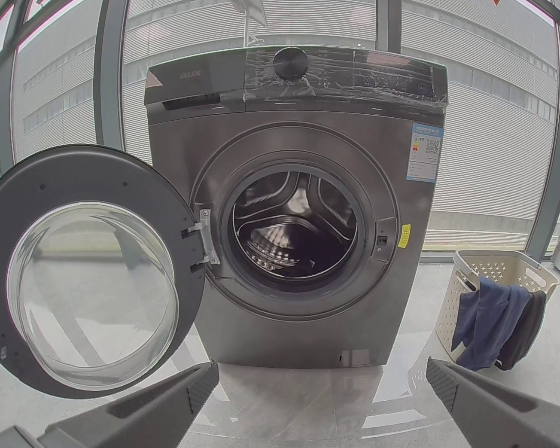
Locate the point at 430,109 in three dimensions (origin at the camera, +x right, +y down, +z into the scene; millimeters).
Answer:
(269, -224, 337)

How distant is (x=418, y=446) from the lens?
32.9 centimetres

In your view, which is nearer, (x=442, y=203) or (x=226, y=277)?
(x=226, y=277)

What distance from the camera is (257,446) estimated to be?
408 millimetres

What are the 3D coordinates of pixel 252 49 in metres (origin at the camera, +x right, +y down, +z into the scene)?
(-0.061, -0.317, 0.356)

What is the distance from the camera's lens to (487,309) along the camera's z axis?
407 mm

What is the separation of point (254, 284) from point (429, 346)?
697 millimetres

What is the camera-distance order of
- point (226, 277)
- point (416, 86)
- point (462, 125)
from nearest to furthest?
1. point (416, 86)
2. point (226, 277)
3. point (462, 125)

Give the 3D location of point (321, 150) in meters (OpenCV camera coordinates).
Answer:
(0.074, -0.139, 0.408)

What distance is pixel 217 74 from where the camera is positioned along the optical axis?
1.217 ft

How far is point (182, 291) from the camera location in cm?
44.3

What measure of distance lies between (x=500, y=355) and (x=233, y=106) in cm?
100.4

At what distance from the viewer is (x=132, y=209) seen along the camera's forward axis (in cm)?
35.0

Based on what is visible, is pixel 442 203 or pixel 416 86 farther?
pixel 442 203

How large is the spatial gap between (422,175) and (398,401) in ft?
2.092

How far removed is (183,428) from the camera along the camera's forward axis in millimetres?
64

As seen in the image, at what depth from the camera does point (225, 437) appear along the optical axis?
17.13 inches

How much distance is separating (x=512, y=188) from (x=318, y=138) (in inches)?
65.77

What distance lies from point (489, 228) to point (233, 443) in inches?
74.39

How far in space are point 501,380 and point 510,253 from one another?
0.500m

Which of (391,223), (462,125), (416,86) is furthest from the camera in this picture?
(462,125)

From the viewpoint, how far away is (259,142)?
0.416m

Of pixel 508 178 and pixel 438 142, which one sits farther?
pixel 508 178
